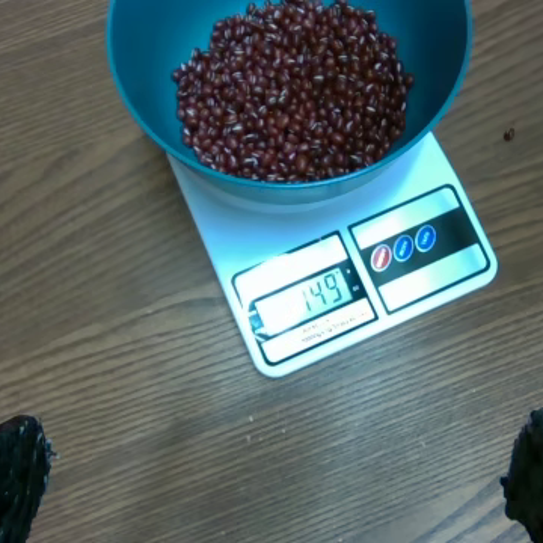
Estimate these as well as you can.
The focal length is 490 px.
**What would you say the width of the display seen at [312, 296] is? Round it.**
0.02 m

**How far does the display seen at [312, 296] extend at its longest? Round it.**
0.05 m

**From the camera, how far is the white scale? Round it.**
0.28 m

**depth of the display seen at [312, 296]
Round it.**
0.28 m

